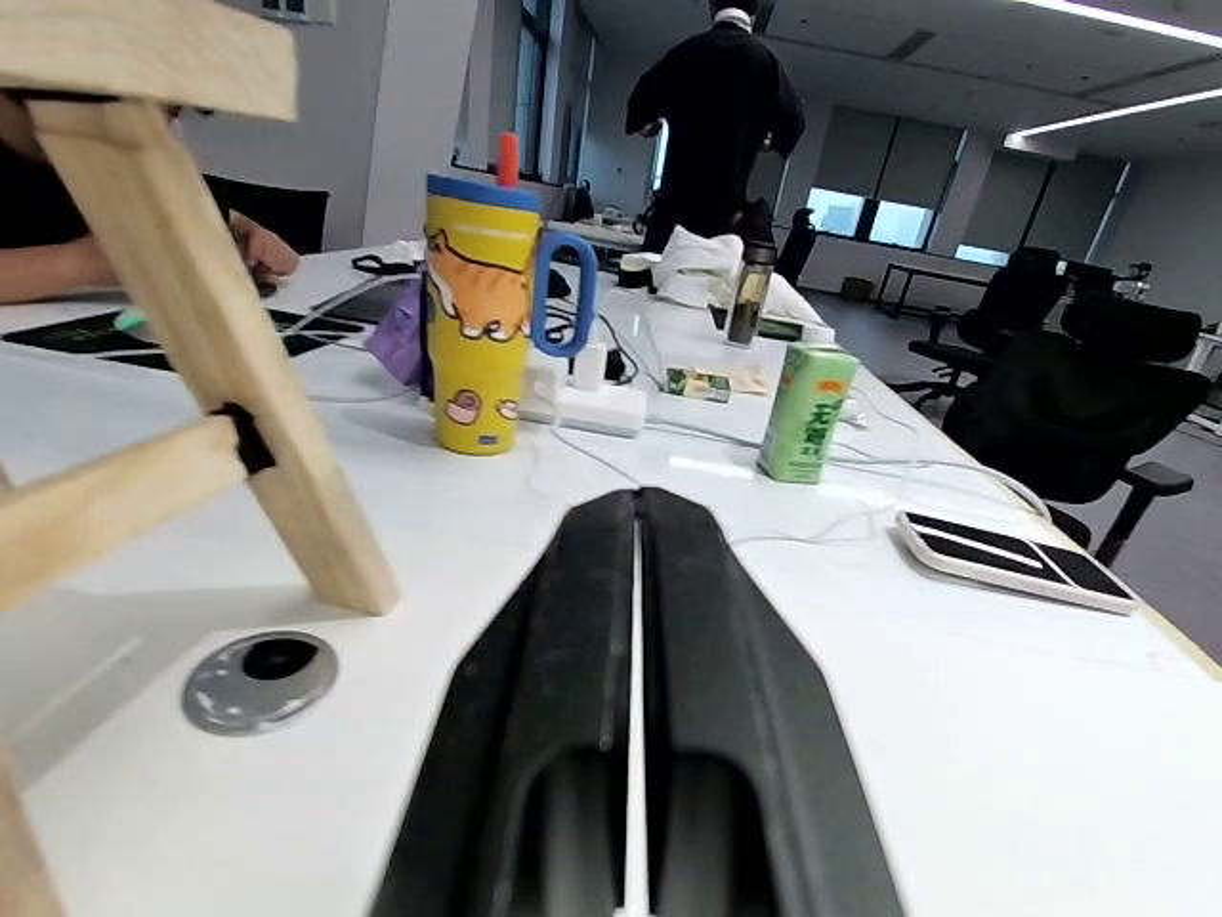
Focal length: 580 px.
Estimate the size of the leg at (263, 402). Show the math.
Physical size ≈ 22.0 cm
Endpoints: (89, 104), (385, 610)
Size in pixels = √((385 - 89)² + (610 - 104)²) = 586 px
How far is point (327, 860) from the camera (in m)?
0.184
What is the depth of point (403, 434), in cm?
50.5
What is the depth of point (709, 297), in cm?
146.8
